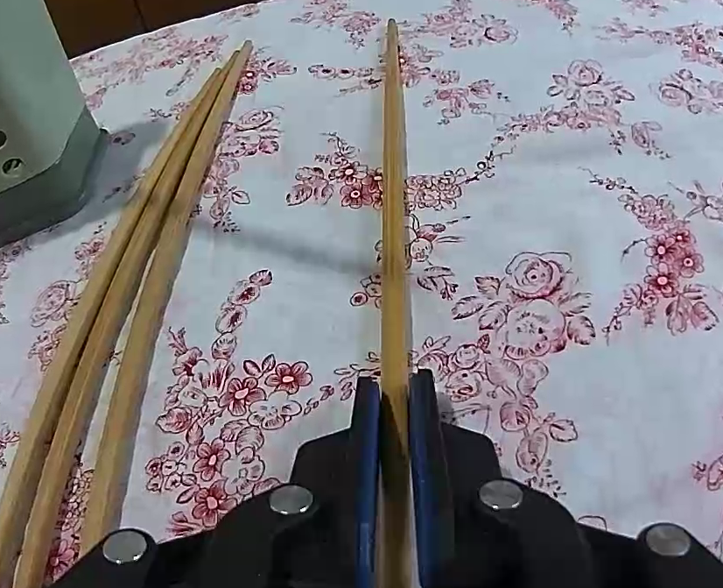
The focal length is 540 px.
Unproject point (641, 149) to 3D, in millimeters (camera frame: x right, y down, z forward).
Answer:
(102, -52, 174)

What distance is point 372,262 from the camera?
0.161m

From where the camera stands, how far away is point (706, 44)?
21.7cm

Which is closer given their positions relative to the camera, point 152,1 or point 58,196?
point 58,196

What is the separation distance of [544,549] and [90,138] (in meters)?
0.237

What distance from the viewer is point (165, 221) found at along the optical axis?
186 mm

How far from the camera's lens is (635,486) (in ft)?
0.356

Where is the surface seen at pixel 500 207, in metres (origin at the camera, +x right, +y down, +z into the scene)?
(0.044, -0.028, 0.167)

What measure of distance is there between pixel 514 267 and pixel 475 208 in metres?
0.027

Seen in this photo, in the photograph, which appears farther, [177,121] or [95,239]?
[177,121]

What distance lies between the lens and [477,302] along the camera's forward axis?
0.147m

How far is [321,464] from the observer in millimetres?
91

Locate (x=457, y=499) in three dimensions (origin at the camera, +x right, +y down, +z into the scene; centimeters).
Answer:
(1.4, 3.2, 7.7)

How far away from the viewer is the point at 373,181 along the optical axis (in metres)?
0.183

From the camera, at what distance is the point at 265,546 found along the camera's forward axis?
2.62 inches

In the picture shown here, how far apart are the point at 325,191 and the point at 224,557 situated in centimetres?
13.9

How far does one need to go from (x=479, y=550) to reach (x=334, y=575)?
0.020 meters

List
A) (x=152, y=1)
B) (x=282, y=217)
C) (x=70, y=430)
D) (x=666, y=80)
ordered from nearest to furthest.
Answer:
(x=70, y=430) → (x=282, y=217) → (x=666, y=80) → (x=152, y=1)

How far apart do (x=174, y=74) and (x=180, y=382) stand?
0.186 m

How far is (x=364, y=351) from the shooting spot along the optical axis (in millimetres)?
143

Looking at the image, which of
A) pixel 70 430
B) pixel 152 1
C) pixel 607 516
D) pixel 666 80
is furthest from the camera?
pixel 152 1

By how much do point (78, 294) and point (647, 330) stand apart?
18.2 cm
